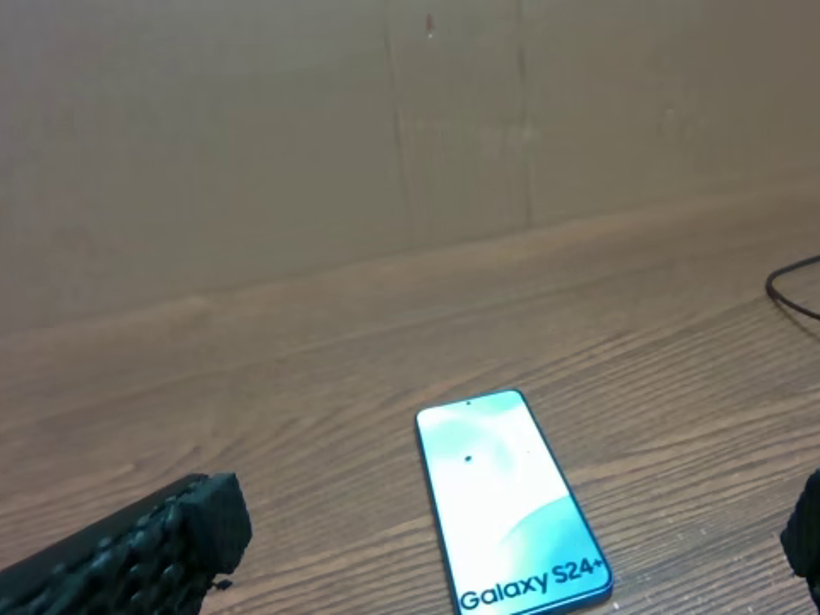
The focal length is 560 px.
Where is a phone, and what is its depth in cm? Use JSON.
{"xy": [525, 564], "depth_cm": 26.8}
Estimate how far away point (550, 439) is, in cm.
35.4
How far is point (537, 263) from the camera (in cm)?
58.3
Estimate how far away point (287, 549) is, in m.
0.295
